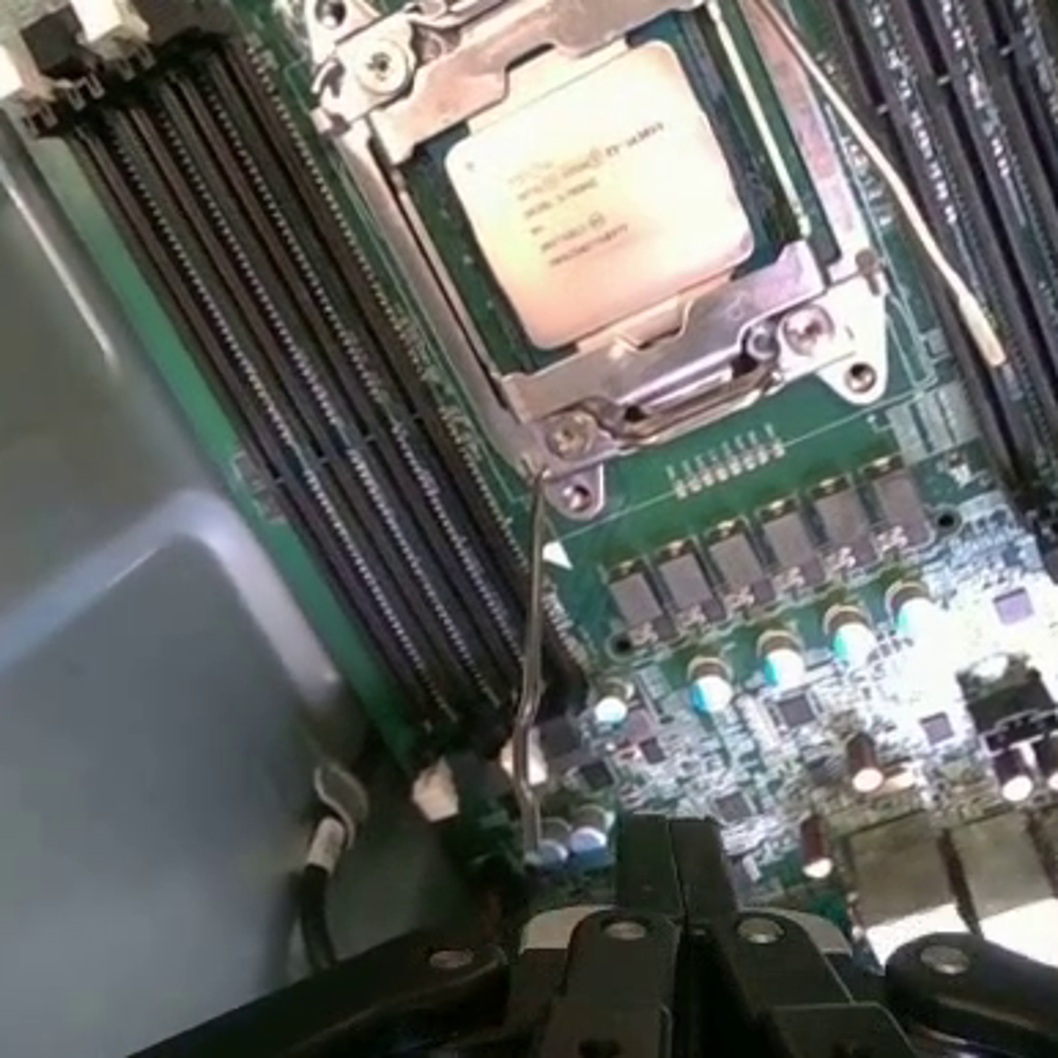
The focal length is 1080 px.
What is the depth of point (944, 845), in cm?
21.7
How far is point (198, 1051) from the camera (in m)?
0.084
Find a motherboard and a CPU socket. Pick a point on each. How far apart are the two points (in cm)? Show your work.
Motherboard: at (812, 346), depth ~ 18.5 cm
CPU socket: at (585, 141), depth ~ 17.7 cm
Gap in the image plane ~ 5.1 cm
Depth gap = 18.5 - 17.7 = 0.8 cm
Total distance = sqrt(gap in the image plane**2 + depth gap**2) = sqrt(5.1**2 + 0.8**2) = 5.2 cm
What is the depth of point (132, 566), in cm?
18.6
